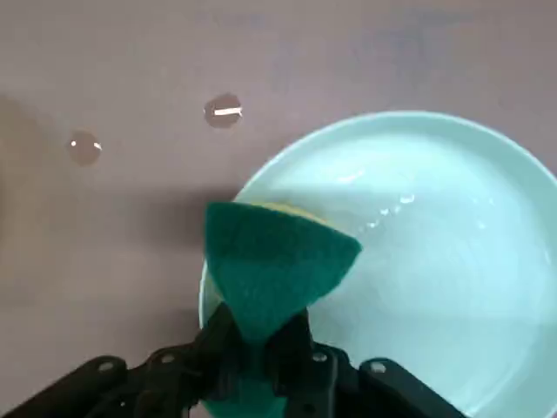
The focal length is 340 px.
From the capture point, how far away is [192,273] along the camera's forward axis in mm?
176

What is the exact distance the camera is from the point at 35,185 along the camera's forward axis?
17.2cm

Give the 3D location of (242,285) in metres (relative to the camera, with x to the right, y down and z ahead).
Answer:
(-0.014, 0.026, 0.121)

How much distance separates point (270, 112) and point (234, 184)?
0.129 feet

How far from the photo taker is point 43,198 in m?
0.173

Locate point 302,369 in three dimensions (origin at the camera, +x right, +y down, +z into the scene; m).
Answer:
(0.006, 0.045, 0.096)

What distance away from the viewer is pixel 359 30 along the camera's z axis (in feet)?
0.524

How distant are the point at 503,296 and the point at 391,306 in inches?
2.27

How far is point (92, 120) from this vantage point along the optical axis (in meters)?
0.167

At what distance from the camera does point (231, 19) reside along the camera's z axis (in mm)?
160

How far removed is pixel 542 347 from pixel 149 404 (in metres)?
0.186

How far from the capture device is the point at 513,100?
6.40 inches

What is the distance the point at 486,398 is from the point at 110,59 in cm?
25.8

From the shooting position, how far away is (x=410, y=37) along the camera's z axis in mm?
160

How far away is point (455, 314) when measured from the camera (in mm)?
174

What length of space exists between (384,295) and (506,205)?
0.074 meters

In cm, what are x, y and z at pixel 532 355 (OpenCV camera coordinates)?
(12.7, 7.3, 16.9)

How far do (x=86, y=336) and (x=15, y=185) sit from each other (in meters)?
0.088
